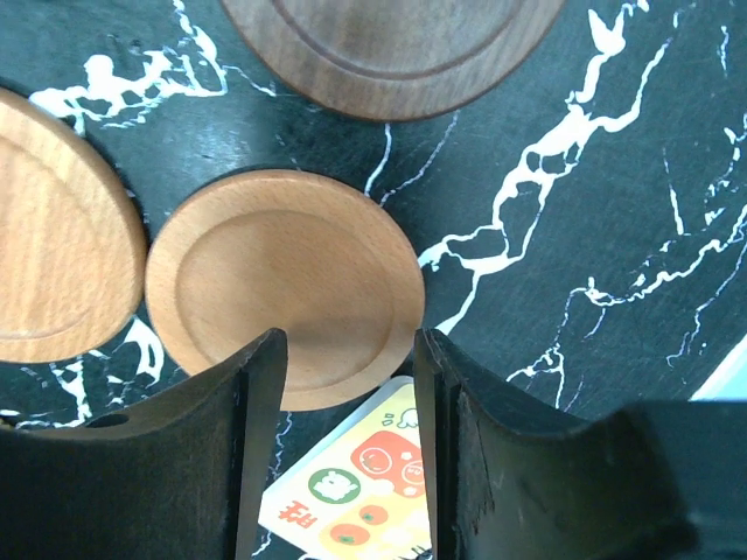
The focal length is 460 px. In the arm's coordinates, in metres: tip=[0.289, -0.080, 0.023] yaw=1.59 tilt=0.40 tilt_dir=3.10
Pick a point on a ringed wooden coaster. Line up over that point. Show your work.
Ringed wooden coaster: at (71, 228)
Spot straight below the gripper: (349, 325)
Error right in the image: about -0.080 m
Error up in the image: about 0.036 m
Image right, in the arm's axes = (cos(yaw), sin(yaw)) = (cos(1.59), sin(1.59)) = (-0.019, 1.000)
Image up, in the arm's axes = (-sin(yaw), cos(yaw)) = (-1.000, -0.019)
Move = error right * image right + error up * image up = -0.080 * (-0.019, 1.000) + 0.036 * (-1.000, -0.019) = (-0.034, -0.081) m
Target = tip + move = (0.289, -0.080) + (-0.034, -0.081) = (0.255, -0.161) m
Distance to move = sqrt((-0.034)^2 + (-0.081)^2) = 0.088 m
Lined up already (within 0.02 m)? 0.088 >= 0.02, so no
